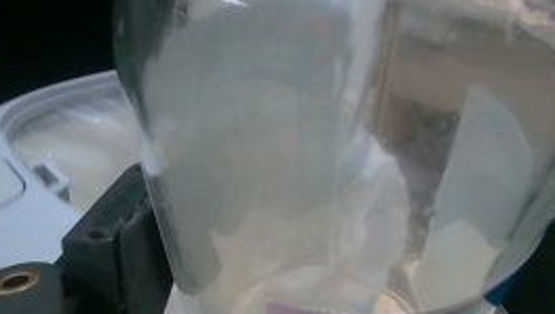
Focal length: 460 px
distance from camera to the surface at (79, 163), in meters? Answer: I'd say 0.299 m.
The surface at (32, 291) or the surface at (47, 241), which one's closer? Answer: The surface at (32, 291), I think.
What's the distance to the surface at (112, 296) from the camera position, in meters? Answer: The depth is 0.071 m.
